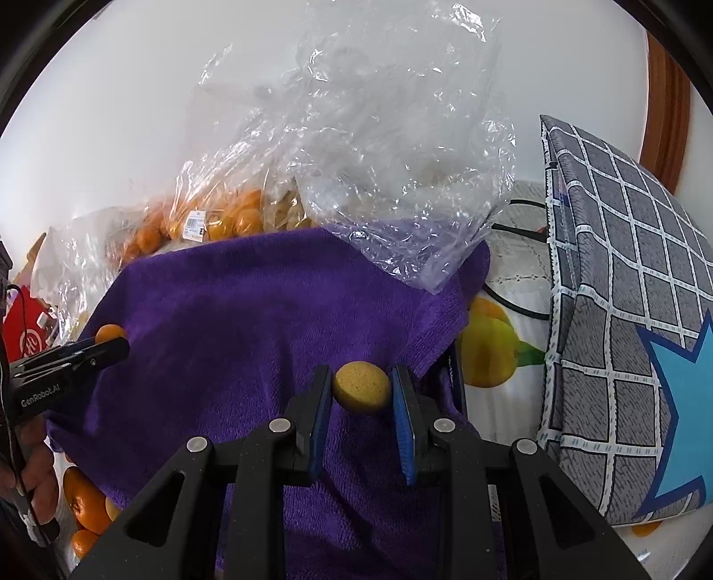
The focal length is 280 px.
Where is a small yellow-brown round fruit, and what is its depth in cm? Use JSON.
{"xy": [362, 387], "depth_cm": 10.6}
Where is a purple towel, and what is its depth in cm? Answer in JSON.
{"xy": [231, 327], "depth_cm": 18.1}
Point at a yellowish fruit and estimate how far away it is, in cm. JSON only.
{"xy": [489, 343], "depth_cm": 15.1}
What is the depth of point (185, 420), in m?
0.13
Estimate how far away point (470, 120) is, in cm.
12.3
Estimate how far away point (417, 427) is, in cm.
7.9
